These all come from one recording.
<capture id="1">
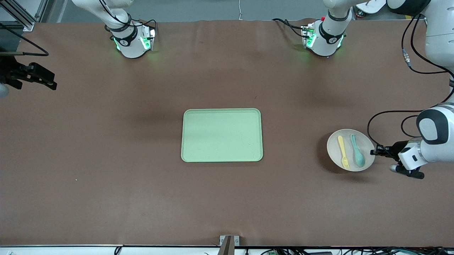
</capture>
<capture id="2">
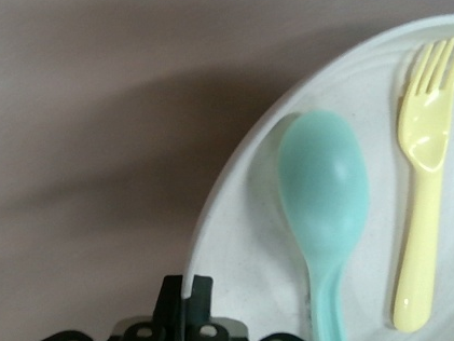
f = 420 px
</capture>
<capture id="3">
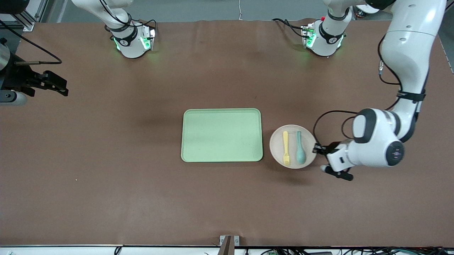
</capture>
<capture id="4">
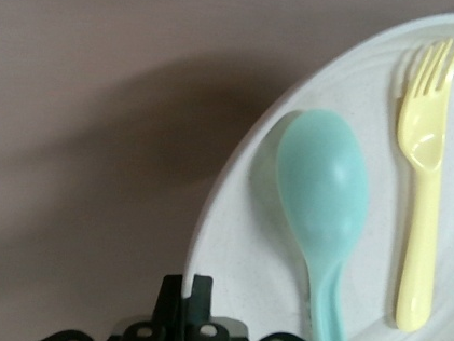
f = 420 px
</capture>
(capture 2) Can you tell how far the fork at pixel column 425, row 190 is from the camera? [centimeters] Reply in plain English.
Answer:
About 20 centimetres from the camera.
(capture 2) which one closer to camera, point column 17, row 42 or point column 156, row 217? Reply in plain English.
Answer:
Going with point column 17, row 42.
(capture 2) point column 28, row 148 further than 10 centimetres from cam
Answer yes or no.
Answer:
yes
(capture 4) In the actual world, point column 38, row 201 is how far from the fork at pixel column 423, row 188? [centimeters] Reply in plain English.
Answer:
That's roughly 19 centimetres.
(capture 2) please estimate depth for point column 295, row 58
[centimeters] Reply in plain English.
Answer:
Looks like 23 centimetres.
